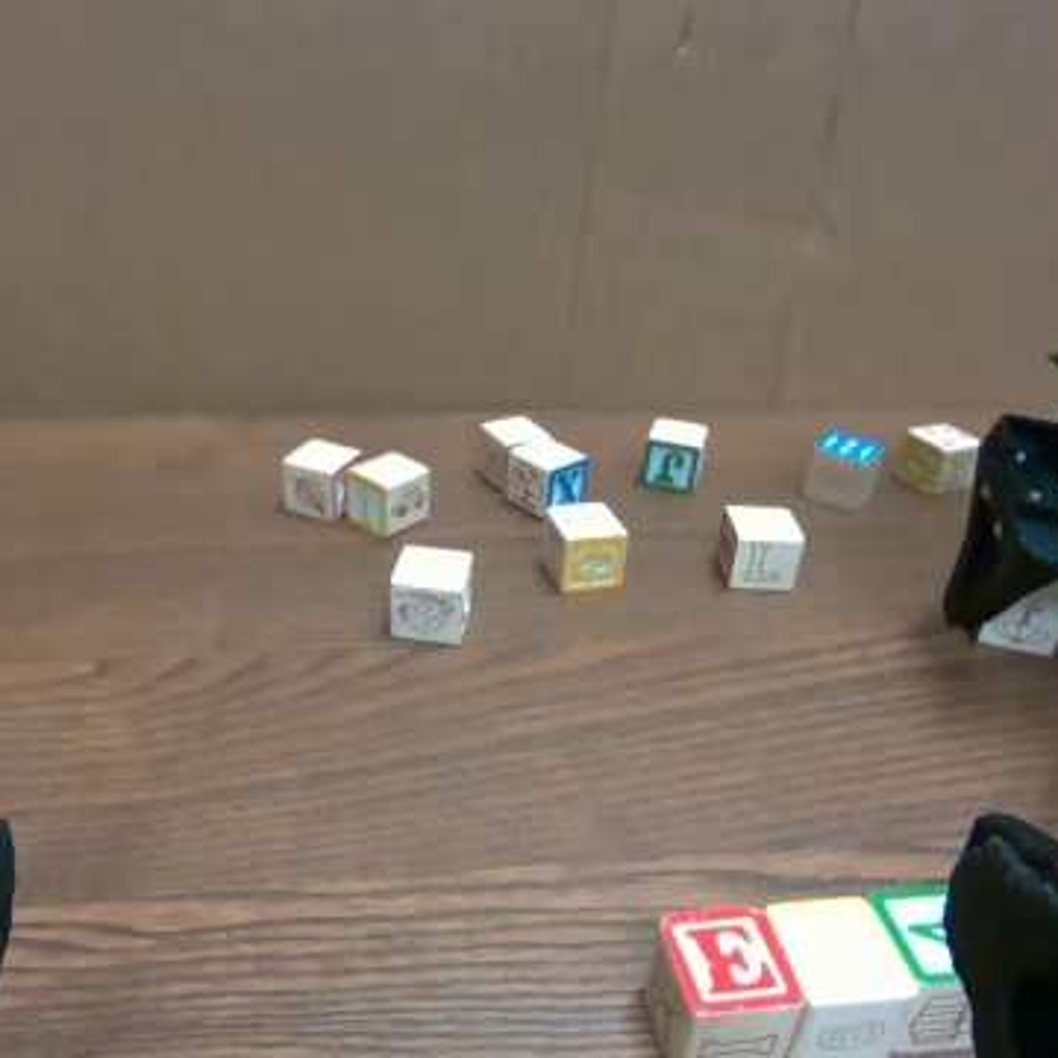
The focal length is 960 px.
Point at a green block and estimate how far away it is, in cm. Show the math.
Pixel: (912, 909)
Edge pixels: (908, 890), (918, 981)
Apparent span = √((918 − 908)² + (981 − 890)²) = 92 px
Real span ≈ 2.5 cm
Depth = focal length × real span / apparent span = 960 × 2.5 / 92 = 26.1 cm
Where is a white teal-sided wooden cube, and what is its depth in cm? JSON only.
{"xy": [844, 959], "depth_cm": 24.5}
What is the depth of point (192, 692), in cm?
37.6
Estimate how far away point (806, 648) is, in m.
0.412
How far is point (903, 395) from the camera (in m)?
0.656
